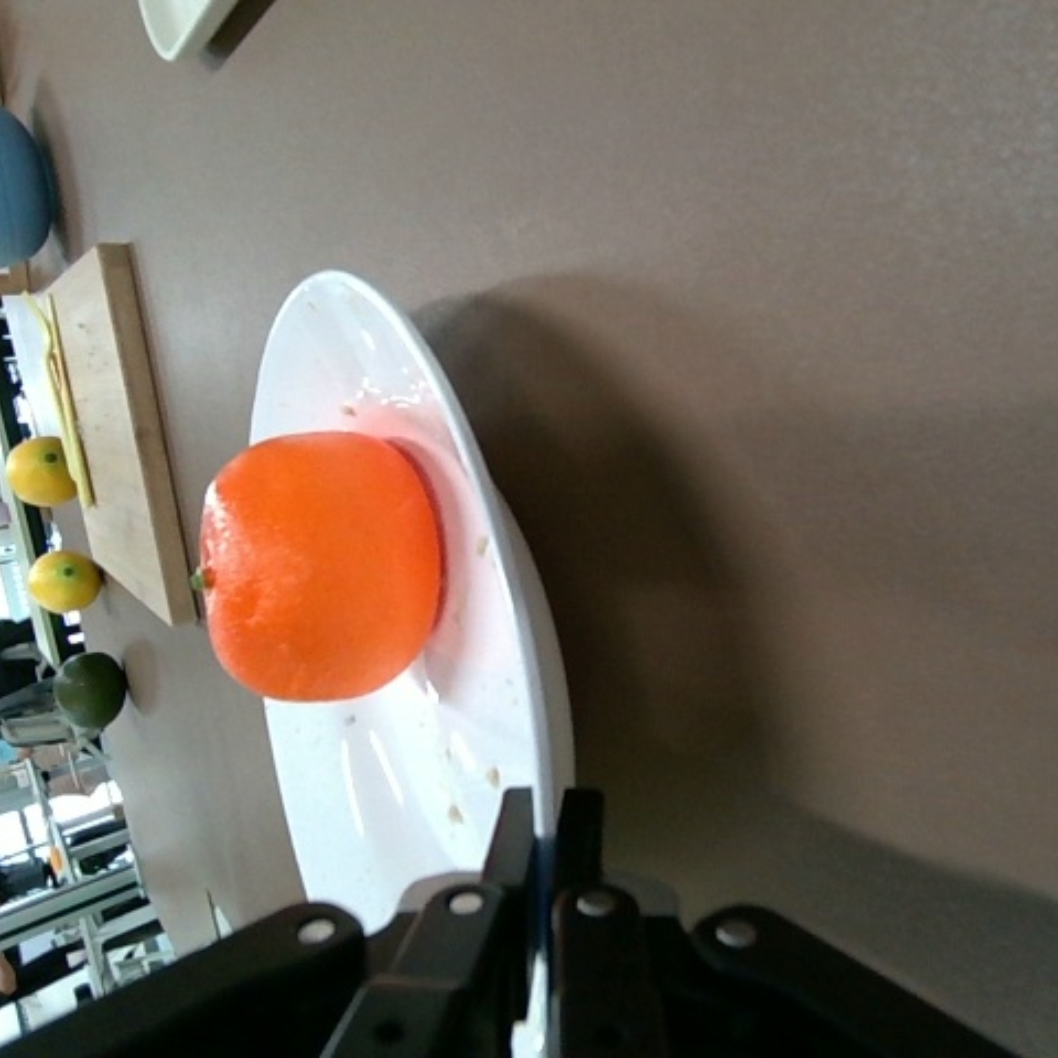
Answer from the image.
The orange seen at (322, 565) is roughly 5.9 cm across.
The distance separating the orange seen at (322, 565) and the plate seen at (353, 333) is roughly 5.8 cm.
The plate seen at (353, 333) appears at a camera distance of 21.1 cm.
